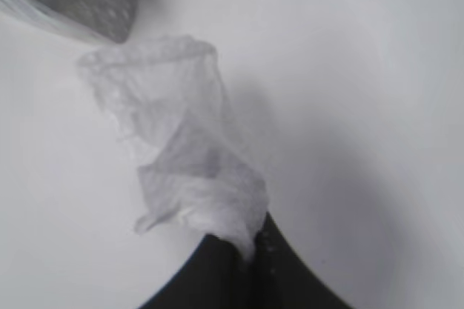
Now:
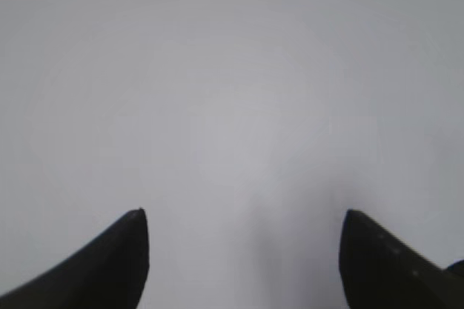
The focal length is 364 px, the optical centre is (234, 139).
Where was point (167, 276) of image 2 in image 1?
out of view
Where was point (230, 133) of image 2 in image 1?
out of view
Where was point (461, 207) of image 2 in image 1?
out of view
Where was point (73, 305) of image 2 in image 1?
on the gripper
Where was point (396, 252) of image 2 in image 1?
on the gripper
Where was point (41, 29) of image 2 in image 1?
out of view
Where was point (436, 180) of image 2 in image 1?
out of view
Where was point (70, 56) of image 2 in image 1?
out of view
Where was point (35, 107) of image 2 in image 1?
out of view
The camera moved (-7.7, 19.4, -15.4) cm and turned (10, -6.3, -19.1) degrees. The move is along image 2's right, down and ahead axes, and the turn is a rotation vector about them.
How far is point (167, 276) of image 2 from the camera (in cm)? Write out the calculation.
Match in image 1: out of view, so can't triangulate
Depth ≈ 33.9 cm
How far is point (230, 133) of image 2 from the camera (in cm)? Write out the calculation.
Match in image 1: out of view, so can't triangulate
Depth ≈ 35.5 cm
